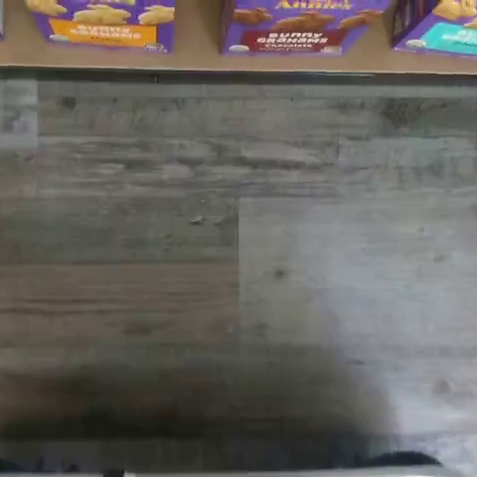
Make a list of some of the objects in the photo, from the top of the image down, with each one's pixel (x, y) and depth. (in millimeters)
- purple snack box: [145, 25]; 587 mm
- purple snack box: [252, 27]; 588 mm

